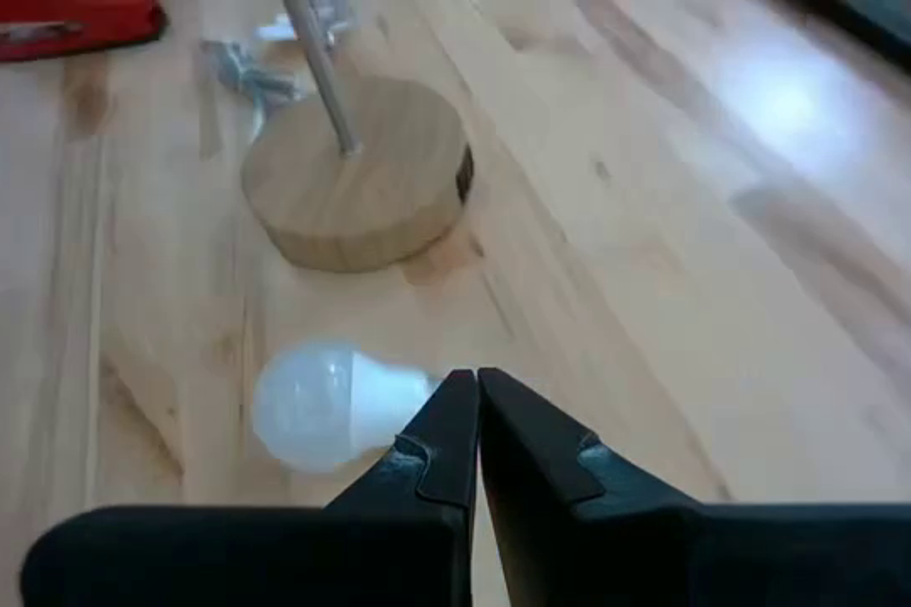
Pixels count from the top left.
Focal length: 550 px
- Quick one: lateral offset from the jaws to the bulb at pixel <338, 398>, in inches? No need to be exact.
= 2 left
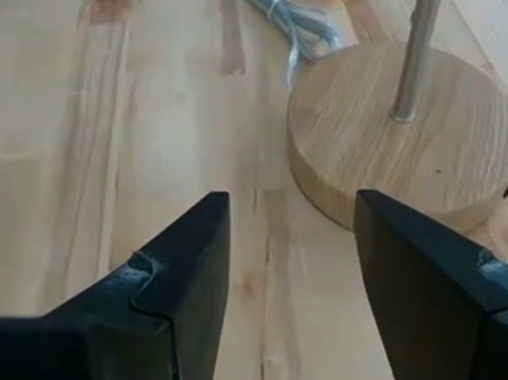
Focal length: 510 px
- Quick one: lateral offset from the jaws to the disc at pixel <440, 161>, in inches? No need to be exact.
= 4 right
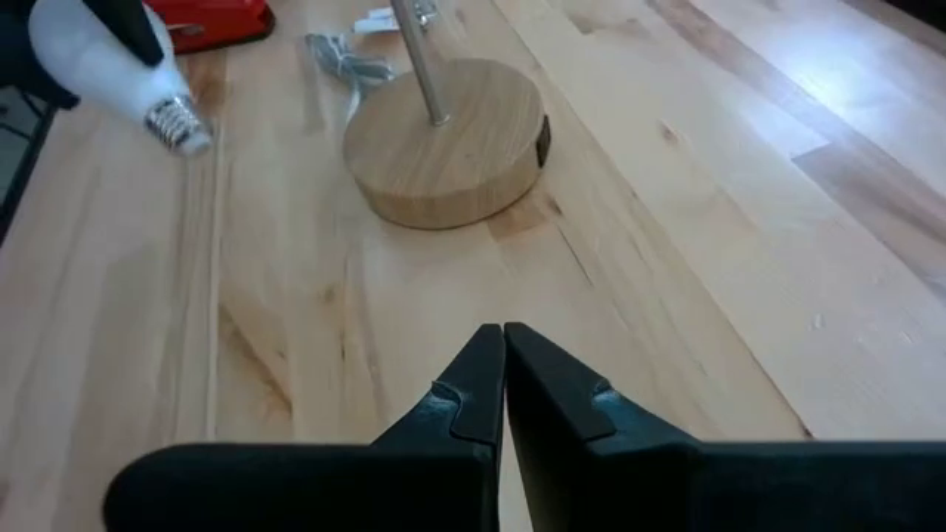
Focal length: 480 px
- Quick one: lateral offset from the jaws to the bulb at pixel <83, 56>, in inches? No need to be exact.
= 8 left
